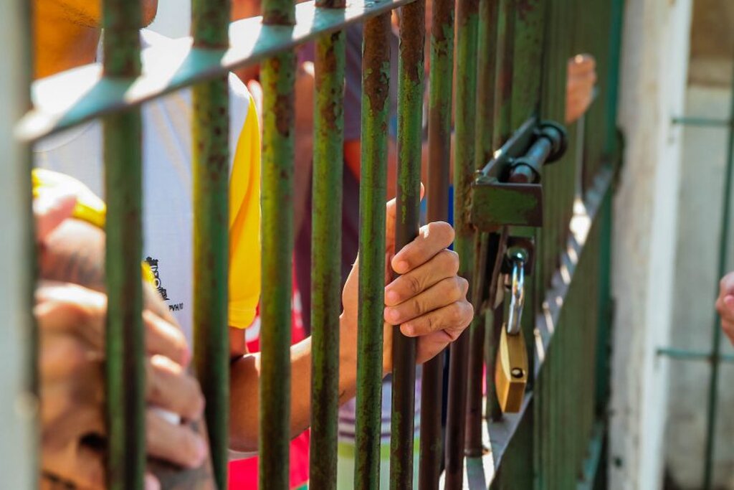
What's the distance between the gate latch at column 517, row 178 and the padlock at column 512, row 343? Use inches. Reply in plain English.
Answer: The distance is about 3.9 inches.
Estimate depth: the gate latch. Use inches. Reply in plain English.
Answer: The camera is 36.4 inches from the gate latch.
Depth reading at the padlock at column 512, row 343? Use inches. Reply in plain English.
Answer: I'd say 37.2 inches.
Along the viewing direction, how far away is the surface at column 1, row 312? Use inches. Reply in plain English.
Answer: The surface at column 1, row 312 sits about 20.1 inches away.
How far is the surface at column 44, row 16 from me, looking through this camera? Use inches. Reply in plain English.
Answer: The depth is 35.1 inches.
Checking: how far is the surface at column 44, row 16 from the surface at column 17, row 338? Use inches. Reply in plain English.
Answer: I'd say 16.3 inches.
